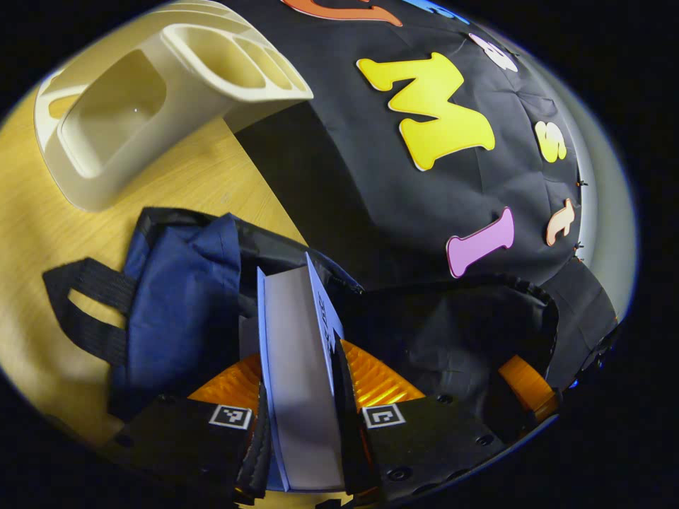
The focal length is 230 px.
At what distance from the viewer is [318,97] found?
1.185 feet

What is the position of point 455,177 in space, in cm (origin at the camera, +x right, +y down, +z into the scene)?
(30.9, -22.5, 49.6)

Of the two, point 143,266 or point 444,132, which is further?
point 444,132

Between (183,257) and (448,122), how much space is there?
0.607 meters

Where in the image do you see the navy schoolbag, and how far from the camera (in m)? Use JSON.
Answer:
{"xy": [180, 304], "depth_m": 0.115}

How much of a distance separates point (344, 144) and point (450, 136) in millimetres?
279

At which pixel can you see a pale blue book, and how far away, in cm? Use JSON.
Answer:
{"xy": [293, 332], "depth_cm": 11.5}

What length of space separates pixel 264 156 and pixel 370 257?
0.393 meters

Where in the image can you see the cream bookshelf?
(141, 106)

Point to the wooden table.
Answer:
(14, 233)

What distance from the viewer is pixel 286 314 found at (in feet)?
0.402

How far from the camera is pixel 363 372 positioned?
0.341ft

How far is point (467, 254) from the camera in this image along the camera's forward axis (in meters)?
0.567

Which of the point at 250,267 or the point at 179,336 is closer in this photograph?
the point at 179,336

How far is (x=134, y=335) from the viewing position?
7.4 centimetres

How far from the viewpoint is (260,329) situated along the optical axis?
111 millimetres

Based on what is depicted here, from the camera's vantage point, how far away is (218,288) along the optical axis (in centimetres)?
15.2

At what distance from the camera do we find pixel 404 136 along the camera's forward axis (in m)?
0.436

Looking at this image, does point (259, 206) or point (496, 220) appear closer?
point (259, 206)

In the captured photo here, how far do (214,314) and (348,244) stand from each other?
0.459m

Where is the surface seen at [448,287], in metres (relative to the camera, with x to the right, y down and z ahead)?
(0.105, 0.035, 0.195)
